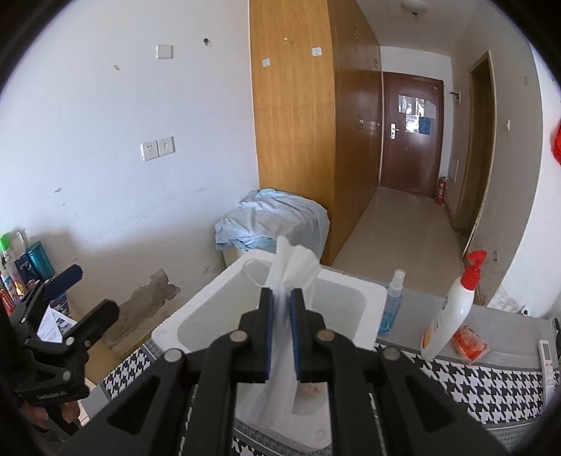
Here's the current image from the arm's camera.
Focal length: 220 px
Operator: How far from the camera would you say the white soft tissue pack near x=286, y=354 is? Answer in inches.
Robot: 4.5
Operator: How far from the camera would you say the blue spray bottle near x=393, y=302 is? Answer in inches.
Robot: 11.4
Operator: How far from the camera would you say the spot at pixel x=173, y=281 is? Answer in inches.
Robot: 44.6
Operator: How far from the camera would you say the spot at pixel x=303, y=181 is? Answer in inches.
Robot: 55.0
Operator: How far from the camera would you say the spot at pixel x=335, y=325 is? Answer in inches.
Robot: 9.6
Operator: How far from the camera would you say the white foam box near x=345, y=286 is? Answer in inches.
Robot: 8.5
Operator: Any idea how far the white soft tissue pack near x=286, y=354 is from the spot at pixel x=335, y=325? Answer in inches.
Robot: 5.9
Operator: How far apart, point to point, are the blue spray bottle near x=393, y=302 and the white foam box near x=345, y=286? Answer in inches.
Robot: 5.3
